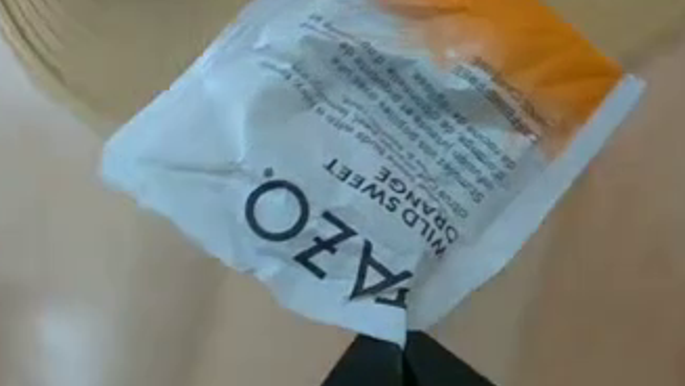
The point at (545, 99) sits 12.1cm from the camera.
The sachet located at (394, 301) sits 10.9cm from the camera.
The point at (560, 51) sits 12.3cm from the camera.
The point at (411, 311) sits 10.9cm from the camera.
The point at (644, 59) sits 17.2cm from the camera.
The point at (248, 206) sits 11.1cm from the camera.
